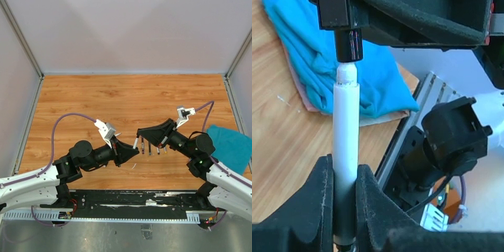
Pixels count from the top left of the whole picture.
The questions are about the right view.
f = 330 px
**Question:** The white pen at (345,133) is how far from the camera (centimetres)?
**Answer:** around 11.3 centimetres

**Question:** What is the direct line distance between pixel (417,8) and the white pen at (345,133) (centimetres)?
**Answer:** around 5.2 centimetres

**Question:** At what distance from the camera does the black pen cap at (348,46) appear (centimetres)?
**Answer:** around 10.5 centimetres

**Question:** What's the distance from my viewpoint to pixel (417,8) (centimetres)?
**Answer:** around 12.0 centimetres

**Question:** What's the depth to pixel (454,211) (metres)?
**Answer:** around 0.541 metres

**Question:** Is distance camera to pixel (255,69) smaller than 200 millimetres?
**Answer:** no

